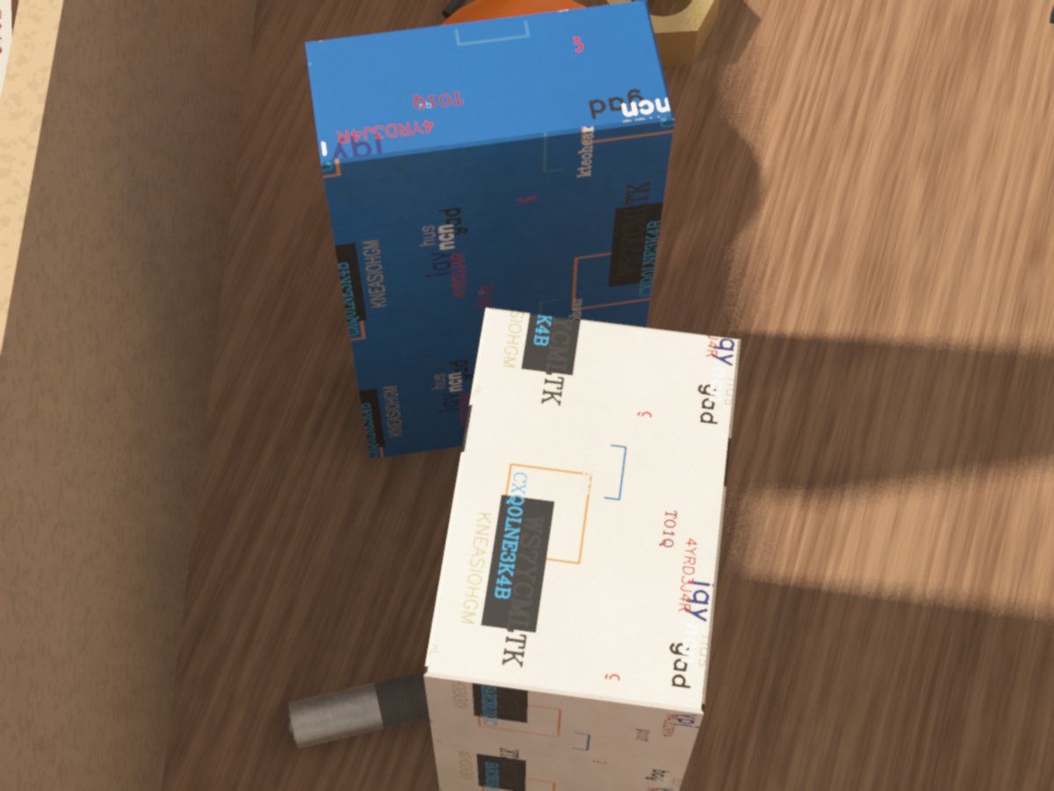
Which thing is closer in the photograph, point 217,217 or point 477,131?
point 477,131

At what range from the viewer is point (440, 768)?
1.595 feet

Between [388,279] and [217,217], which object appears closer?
[388,279]

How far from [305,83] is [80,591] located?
278 millimetres

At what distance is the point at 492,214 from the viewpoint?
48.7cm

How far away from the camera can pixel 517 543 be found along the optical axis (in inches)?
16.87

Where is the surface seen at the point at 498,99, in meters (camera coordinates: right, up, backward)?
(-0.007, 0.074, -0.463)

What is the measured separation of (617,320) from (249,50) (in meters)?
0.212

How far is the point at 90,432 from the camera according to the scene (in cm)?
46.1

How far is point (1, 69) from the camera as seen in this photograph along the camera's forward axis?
1.899ft

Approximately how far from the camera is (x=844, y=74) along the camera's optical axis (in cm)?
68.3

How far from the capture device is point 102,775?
0.485 meters

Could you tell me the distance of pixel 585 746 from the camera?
44.9cm

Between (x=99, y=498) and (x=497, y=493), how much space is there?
10.9 cm

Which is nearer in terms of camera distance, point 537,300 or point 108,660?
point 108,660

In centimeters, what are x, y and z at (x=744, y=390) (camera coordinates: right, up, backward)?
(7.3, 0.2, -62.5)

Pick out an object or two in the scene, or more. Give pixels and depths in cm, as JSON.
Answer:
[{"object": "box", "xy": [486, 193], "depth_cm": 47.8}]

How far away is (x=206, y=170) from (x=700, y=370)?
0.225 metres
